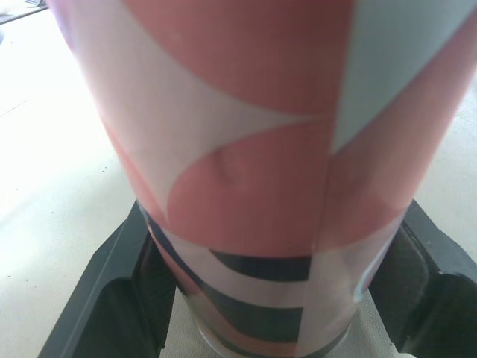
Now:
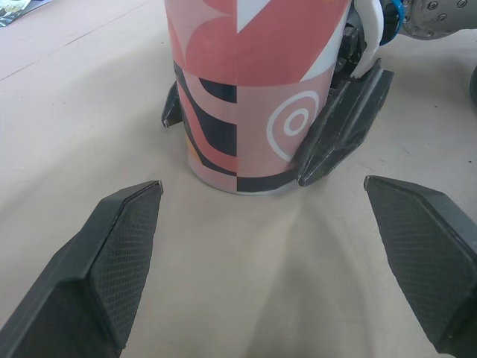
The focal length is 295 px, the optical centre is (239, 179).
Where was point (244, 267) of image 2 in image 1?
out of view
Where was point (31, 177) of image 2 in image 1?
out of view
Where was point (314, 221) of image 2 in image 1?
out of view
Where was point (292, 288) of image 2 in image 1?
out of view
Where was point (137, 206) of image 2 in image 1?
on the gripper
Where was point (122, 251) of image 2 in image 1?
on the gripper
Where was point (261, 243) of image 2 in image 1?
out of view
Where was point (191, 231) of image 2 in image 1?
out of view
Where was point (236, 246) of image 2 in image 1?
out of view
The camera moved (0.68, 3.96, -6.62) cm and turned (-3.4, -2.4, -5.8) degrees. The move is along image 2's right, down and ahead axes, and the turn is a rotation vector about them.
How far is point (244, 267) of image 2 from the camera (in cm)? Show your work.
Match in image 1: out of view, so can't triangulate
Depth ≈ 11.7 cm
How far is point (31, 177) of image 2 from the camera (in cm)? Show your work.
Match in image 1: out of view, so can't triangulate
Depth ≈ 15.2 cm
